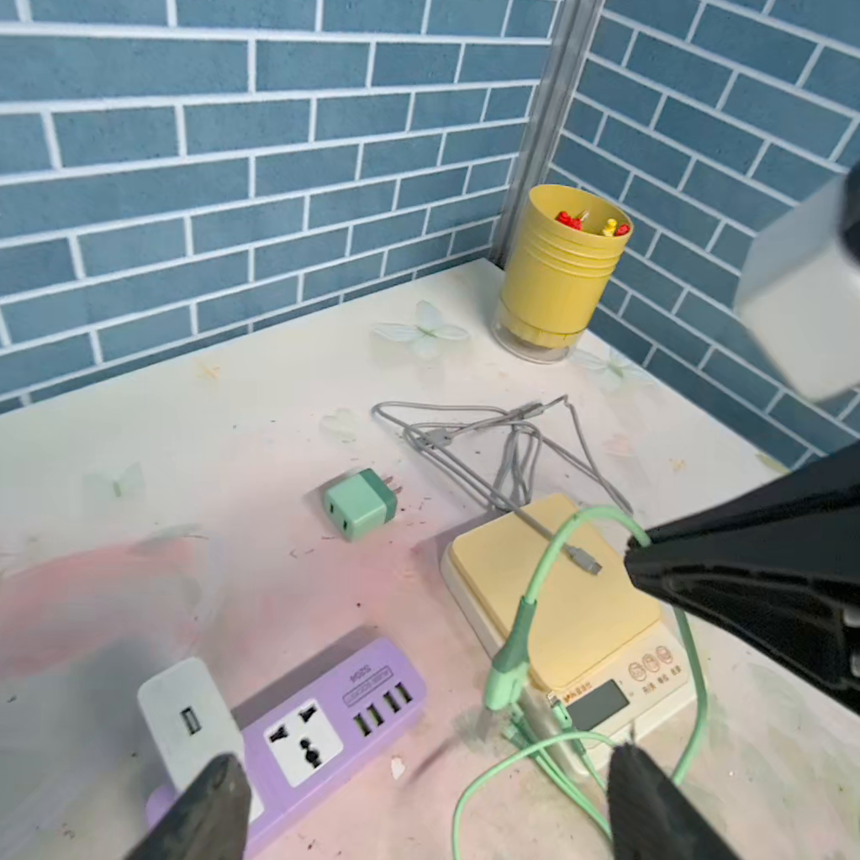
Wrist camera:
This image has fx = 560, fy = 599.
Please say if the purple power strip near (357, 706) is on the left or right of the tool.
left
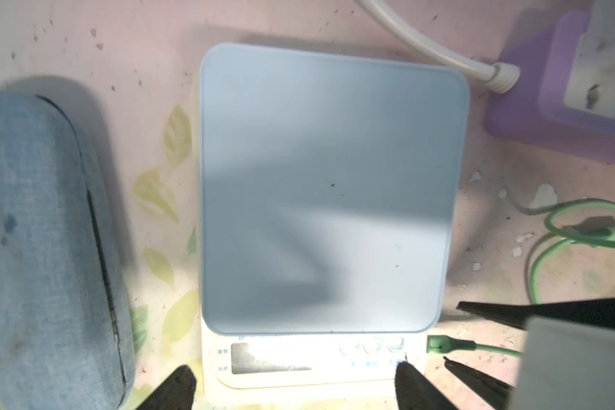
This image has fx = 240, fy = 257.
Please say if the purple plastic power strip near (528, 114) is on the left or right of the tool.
right
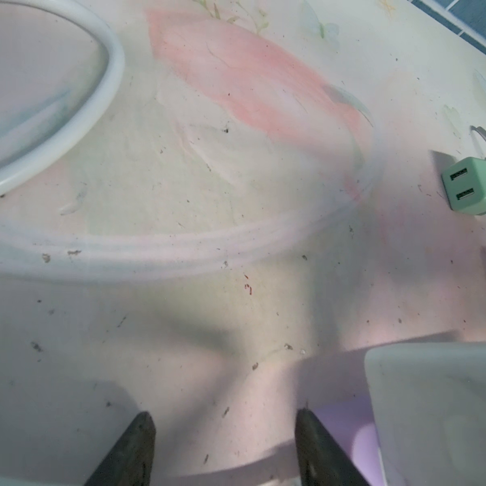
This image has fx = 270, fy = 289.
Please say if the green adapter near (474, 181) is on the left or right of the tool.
right
